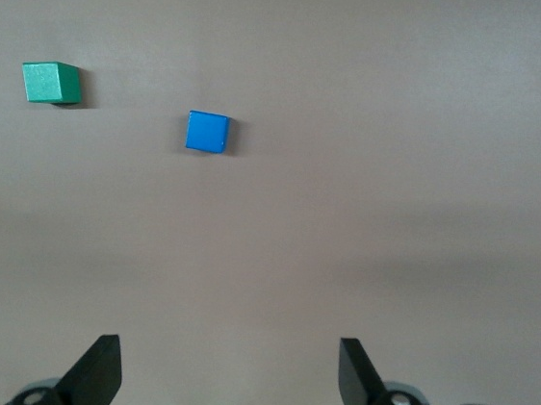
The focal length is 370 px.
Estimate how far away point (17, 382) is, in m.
0.648
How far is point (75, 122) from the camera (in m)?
0.541
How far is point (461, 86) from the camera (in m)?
0.507
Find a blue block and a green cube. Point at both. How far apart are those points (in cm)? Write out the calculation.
Blue block: at (208, 128), depth ≈ 48.2 cm
Green cube: at (51, 82), depth ≈ 47.8 cm
Gap across the image ≈ 21.2 cm
Depth gap = 48.2 - 47.8 = 0.4 cm
Straight-line distance = √(gap across the image² + depth gap²) = √(21.2² + 0.4²) = 21.2 cm
